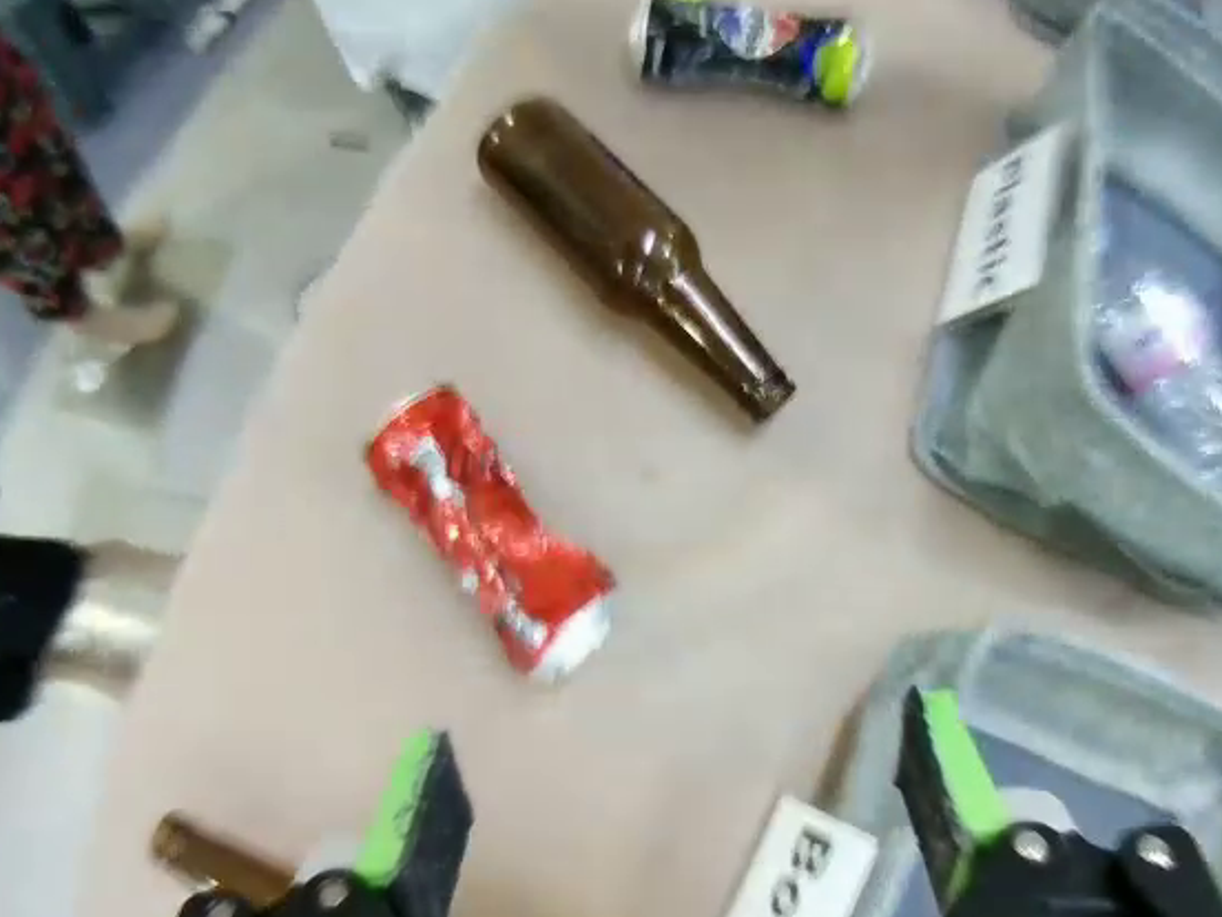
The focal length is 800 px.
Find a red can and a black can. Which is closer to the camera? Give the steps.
Red can: pixel (488, 532), depth ≈ 31.8 cm
Black can: pixel (749, 43), depth ≈ 38.5 cm
Comparison: 31.8 < 38.5
Closer to the camera: red can
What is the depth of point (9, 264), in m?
0.890
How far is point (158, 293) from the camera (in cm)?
132.4
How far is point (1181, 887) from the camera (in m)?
0.075
